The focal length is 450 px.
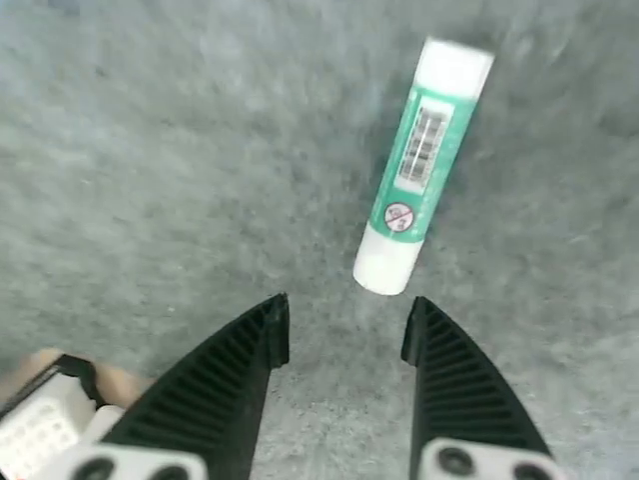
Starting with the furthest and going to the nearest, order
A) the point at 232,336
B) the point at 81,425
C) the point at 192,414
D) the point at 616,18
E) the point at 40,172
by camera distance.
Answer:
the point at 81,425, the point at 40,172, the point at 616,18, the point at 232,336, the point at 192,414

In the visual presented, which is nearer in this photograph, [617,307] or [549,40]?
[549,40]

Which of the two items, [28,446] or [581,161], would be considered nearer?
[581,161]

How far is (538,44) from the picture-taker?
143 mm

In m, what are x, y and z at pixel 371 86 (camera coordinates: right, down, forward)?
(0.014, -0.052, 0.151)

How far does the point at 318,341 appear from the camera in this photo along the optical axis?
197mm

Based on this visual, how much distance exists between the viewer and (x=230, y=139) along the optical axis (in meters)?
0.162

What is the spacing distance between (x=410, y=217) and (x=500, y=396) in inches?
2.97

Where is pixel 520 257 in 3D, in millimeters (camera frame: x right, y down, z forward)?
(74, 7, 173)

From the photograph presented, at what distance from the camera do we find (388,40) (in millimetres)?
145

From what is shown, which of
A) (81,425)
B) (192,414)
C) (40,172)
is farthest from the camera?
(81,425)

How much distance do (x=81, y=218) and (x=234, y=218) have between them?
6.2 centimetres

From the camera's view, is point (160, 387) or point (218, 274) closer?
point (160, 387)

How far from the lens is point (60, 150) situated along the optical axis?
0.552 feet

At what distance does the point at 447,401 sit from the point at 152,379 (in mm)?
166

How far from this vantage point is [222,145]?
0.163 m

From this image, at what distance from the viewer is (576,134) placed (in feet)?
0.503

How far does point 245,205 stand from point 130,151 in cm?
4.6

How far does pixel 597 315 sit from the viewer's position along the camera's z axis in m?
0.182

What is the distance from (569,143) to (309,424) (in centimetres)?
16.6

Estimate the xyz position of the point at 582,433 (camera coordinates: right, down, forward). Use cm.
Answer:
(11.8, 9.0, 21.0)

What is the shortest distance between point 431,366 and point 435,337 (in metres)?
0.012

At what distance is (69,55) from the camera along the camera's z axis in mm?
154
